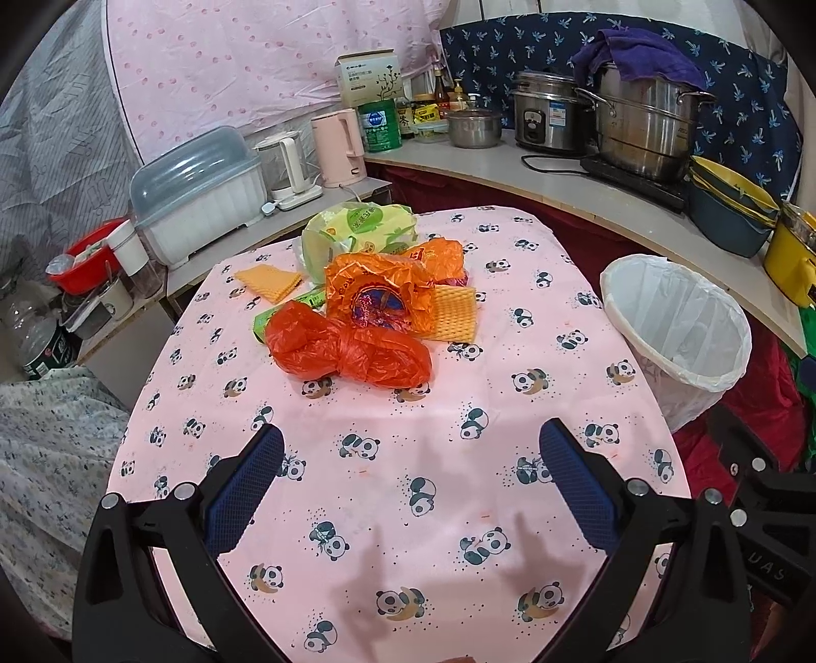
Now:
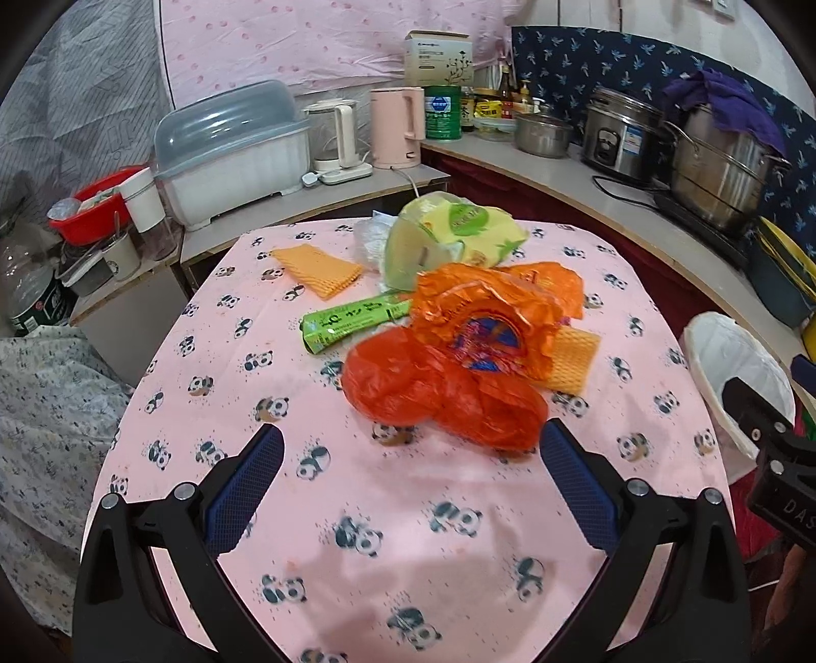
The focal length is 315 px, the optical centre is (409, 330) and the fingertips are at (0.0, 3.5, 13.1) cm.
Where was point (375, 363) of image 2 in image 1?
[280, 329]
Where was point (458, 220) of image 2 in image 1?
[356, 221]
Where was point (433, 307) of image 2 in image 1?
[332, 289]
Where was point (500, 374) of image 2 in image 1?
[381, 328]
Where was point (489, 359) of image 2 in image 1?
[386, 323]
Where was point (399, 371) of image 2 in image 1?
[291, 330]
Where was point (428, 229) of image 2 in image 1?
[329, 233]
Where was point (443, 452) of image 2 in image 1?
[352, 397]
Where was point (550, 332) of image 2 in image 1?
[413, 289]
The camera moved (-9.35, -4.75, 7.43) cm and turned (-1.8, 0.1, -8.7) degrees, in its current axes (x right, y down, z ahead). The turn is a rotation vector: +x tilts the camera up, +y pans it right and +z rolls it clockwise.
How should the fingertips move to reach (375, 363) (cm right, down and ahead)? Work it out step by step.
In image 1: (280, 329)
Lens distortion: too large to triangulate
Estimated depth ≈ 18.9 cm
Right of the camera = (x - centre x) × depth / focal length = (375 - 409) × 18.9 / 315 = -2.0 cm
Down from the camera = (y - centre y) × depth / focal length = (363 - 330) × 18.9 / 315 = 2.0 cm
From the fingertips = (right, down, depth) - fingertips = (-2.0, 2.0, 18.9) - (0.0, 3.5, 13.1) = (-2.0, -1.5, 5.8) cm
If I closed now, would that point be between the fingertips? no
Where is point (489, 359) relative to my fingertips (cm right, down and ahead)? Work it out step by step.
In image 1: (386, 323)
Lens distortion: small
With the camera's turn undone = (386, 323) rotated by (1.8, -0.1, 8.7) degrees = (387, 310)
Disparity in x = 387 - 489 = -102 px
Pixels from centre = 387 - 409 = -22 px
Depth = (focal length × move right - pixels from centre × move ahead) / disparity = (315 × (-9.35) - (-22) × 7.43) / (-102) = (-2945.25 - (-163.46)) / (-102) = -2781.79 / (-102) = 27.3 cm
Right of the camera ≈ 7.2 cm
Down from the camera ≈ 2.5 cm
From the fingertips = (right, down, depth) - fingertips = (7.2, 2.5, 27.3) - (0.0, 3.5, 13.1) = (7.2, -1.0, 14.2) cm
If I closed now, would that point be between the fingertips? no
